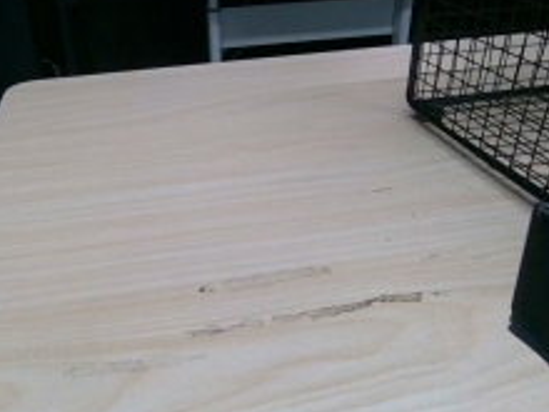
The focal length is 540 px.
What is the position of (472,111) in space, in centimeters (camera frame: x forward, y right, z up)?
(39.7, 13.7, 6.7)

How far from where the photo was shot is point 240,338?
0.213m

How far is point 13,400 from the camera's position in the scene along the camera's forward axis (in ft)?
0.603

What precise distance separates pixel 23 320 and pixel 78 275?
0.033 m

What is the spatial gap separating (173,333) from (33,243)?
102 millimetres

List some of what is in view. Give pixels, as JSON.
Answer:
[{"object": "basket", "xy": [547, 133]}]

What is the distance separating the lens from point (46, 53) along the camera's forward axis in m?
1.490

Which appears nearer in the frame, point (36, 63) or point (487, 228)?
point (487, 228)

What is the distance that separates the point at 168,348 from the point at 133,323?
21mm

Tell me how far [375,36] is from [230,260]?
188.6cm

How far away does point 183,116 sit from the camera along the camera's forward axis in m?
0.404

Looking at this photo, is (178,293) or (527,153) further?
(527,153)

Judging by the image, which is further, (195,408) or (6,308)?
(6,308)

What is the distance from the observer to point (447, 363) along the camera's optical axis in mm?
205

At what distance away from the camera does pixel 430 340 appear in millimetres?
214

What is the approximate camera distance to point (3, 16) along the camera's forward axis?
52.42 inches

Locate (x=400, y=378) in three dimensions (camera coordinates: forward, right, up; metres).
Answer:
(0.199, 0.043, -0.060)

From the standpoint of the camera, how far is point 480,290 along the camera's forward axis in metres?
0.239
